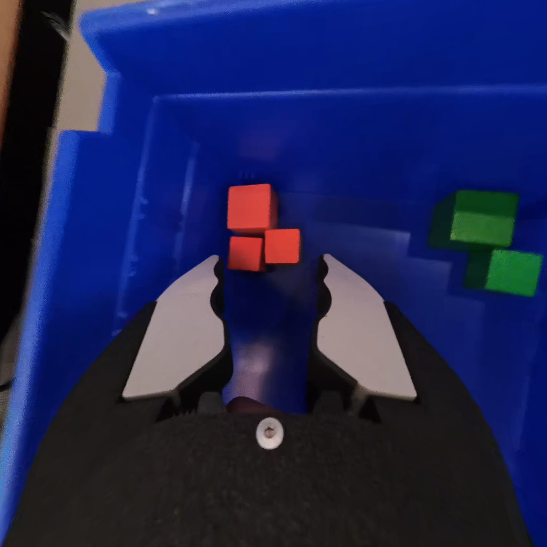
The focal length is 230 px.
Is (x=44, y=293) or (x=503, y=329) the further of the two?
(x=503, y=329)

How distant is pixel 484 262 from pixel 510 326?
0.143 feet

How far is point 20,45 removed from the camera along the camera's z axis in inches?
8.34

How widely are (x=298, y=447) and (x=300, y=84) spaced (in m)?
0.10

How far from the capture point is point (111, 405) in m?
0.06

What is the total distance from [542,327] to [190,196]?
0.20 m

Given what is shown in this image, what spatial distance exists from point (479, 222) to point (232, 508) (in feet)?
0.46

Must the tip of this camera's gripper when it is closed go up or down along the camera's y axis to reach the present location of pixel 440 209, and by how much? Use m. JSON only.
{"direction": "up", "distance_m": 0.026}

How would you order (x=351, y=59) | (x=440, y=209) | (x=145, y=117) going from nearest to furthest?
1. (x=351, y=59)
2. (x=145, y=117)
3. (x=440, y=209)

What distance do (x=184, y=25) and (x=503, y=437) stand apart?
0.23 m

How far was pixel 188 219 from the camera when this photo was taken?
0.392 ft

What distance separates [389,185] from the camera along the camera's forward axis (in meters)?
0.12

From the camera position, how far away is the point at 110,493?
0.04 meters

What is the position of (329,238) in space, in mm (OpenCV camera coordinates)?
(36, -23, 149)

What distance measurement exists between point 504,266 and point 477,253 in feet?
0.05

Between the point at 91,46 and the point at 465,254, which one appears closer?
the point at 91,46

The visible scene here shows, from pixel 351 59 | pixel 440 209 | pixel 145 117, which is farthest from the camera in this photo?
pixel 440 209

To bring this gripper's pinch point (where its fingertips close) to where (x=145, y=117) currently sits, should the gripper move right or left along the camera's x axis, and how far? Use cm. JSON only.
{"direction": "left", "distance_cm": 4.9}

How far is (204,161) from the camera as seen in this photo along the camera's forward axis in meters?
0.12

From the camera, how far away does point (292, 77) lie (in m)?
0.08

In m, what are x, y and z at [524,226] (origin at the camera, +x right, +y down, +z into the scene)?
(0.138, -0.026, 0.127)

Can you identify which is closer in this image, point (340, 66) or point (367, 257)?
point (340, 66)

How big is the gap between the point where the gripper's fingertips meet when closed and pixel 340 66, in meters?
0.09

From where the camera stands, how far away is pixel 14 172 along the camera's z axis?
0.21 m

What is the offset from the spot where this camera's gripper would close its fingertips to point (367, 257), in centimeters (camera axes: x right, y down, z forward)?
(6.0, 0.0, 0.0)

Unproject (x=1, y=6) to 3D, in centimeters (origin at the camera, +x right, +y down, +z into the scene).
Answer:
(-22.1, -21.6, 18.6)

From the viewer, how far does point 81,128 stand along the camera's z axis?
19.9 cm
